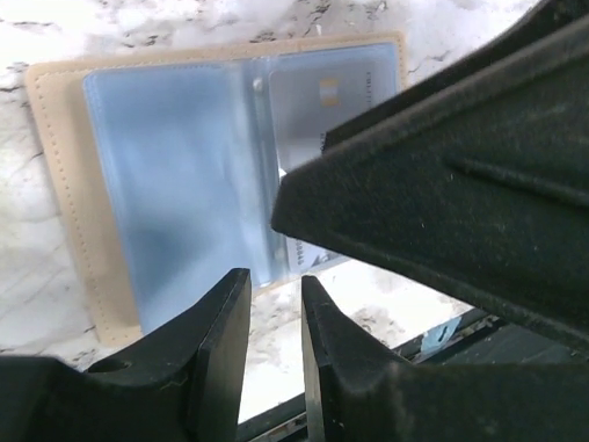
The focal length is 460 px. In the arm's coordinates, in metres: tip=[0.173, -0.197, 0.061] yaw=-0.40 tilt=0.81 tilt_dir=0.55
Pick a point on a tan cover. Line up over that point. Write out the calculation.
Tan cover: pixel (53, 84)
Going straight down, the gripper lands at: (218, 253)
Error right in the image ≈ -0.053 m
Error up in the image ≈ 0.064 m
Image right, in the arm's axes = (cos(yaw), sin(yaw)) = (cos(-0.40), sin(-0.40)) = (0.921, -0.389)
Image up, in the arm's axes = (-sin(yaw), cos(yaw)) = (0.389, 0.921)
Move = error right · image right + error up · image up = -0.053 · (0.921, -0.389) + 0.064 · (0.389, 0.921) = (-0.024, 0.080) m
Target = tip + move = (0.173, -0.197) + (-0.024, 0.080) = (0.149, -0.117) m
Distance to move = √((-0.024)² + 0.080²) = 0.084 m
Lined up to begin with (within 0.02 m)? 0.084 ≥ 0.02, so no
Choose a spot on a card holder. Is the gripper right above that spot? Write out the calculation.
Card holder: pixel (169, 147)
Going straight down, the gripper lands at: (218, 253)
Error right in the image ≈ -0.017 m
Error up in the image ≈ 0.043 m
Image right, in the arm's axes = (cos(yaw), sin(yaw)) = (cos(-0.40), sin(-0.40)) = (0.921, -0.389)
Image up, in the arm's axes = (-sin(yaw), cos(yaw)) = (0.389, 0.921)
Move = error right · image right + error up · image up = -0.017 · (0.921, -0.389) + 0.043 · (0.389, 0.921) = (0.001, 0.046) m
Target = tip + move = (0.173, -0.197) + (0.001, 0.046) = (0.174, -0.151) m
Distance to move = √(0.001² + 0.046²) = 0.046 m
Lined up (within 0.02 m)? 0.046 ≥ 0.02, so no
